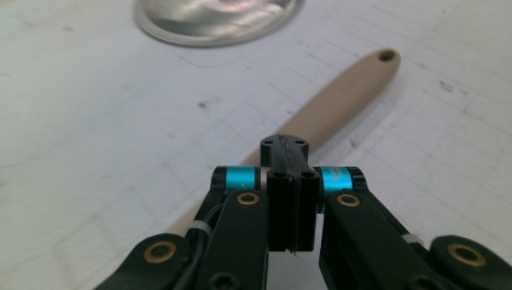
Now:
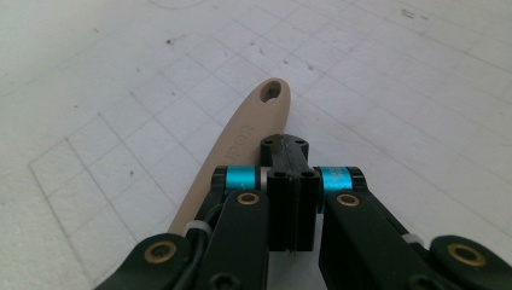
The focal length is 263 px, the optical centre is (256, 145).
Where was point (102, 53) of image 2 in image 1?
[132, 114]
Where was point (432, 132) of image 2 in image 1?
[491, 228]
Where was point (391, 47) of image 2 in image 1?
[434, 124]
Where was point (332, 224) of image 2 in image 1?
on the gripper
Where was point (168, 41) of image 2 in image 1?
[201, 104]
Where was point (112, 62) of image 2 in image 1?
[143, 125]
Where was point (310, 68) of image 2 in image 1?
[353, 144]
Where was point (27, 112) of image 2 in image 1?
[53, 180]
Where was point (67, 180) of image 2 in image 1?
[97, 268]
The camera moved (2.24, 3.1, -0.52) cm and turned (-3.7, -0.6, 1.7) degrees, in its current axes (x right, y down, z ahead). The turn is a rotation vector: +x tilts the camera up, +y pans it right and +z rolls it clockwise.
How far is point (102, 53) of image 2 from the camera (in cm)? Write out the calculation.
In image 1: (132, 114)
Lens distortion: small
Without the rotation = (132, 114) rotated by (3.7, 0.6, -1.7) degrees = (133, 101)
Parallax in y = 101 − 53 = 48 px
Pixels from centre = 101 − 145 = -44 px
Depth = (focal length × move down − pixels from centre × move ahead) ÷ parallax = (263 × 3.1 − (-44) × (-0.52)) ÷ 48 = (815.3 − 22.88) ÷ 48 = 792.42 ÷ 48 = 16.5 cm
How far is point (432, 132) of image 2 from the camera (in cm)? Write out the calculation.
In image 1: (491, 228)
Lens distortion: small
Without the rotation = (491, 228) rotated by (3.7, 0.6, -1.7) degrees = (494, 203)
Parallax in y = 203 − 132 = 71 px
Pixels from centre = 203 − 145 = 58 px
Depth = (focal length × move down − pixels from centre × move ahead) ÷ parallax = (263 × 3.1 − 58 × (-0.52)) ÷ 71 = (815.3 − (-30.16)) ÷ 71 = 845.46 ÷ 71 = 11.9 cm
